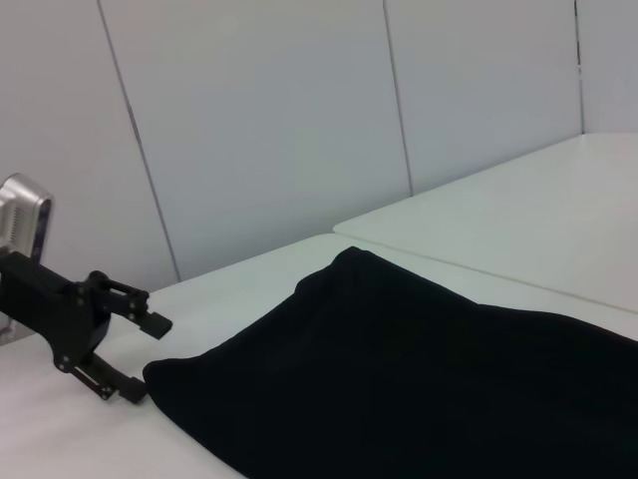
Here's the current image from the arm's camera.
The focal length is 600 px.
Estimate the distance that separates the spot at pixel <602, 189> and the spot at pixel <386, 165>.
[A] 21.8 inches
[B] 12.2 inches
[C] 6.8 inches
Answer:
B
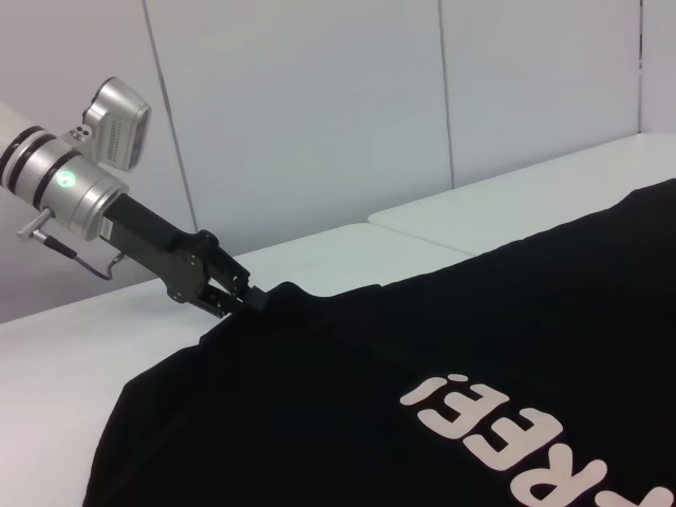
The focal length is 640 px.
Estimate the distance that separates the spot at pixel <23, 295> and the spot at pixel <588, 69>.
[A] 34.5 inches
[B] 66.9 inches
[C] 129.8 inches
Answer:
A
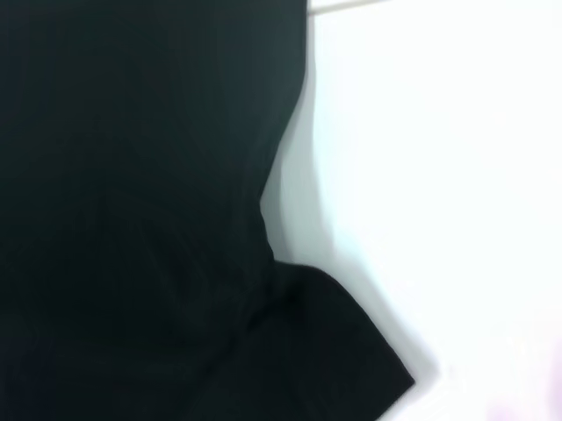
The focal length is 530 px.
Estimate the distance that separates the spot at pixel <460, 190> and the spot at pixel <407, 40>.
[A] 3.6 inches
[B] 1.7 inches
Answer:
A
